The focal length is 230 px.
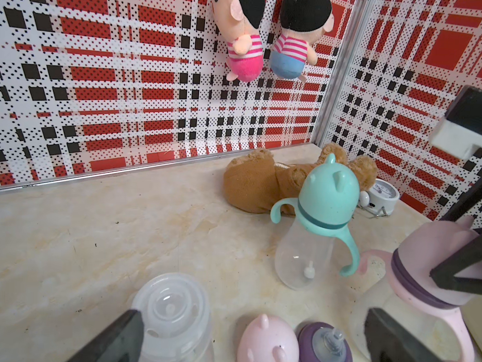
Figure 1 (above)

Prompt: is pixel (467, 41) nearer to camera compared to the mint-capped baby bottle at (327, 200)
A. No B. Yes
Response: A

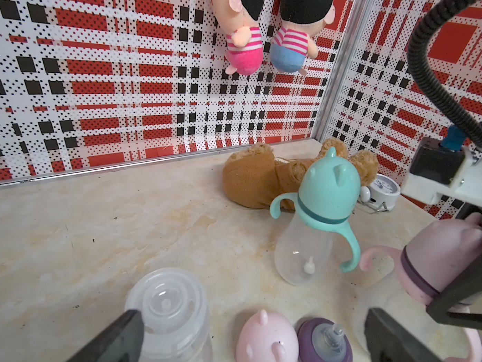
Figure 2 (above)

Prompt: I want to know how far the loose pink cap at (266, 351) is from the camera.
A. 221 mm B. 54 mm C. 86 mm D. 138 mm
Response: A

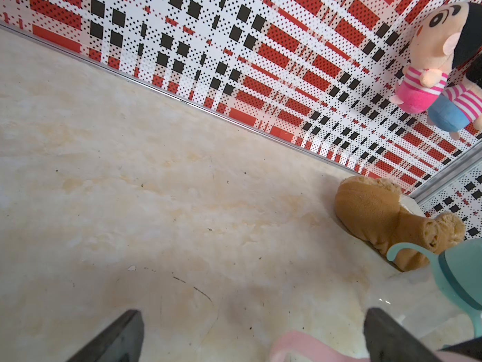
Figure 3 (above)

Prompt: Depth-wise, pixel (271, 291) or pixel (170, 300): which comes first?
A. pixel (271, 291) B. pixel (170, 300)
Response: B

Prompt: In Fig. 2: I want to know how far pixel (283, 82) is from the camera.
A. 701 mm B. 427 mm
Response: A

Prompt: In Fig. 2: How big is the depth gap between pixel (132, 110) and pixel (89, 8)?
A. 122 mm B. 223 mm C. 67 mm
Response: A

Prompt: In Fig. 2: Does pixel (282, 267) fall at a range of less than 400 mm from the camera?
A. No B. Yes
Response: B

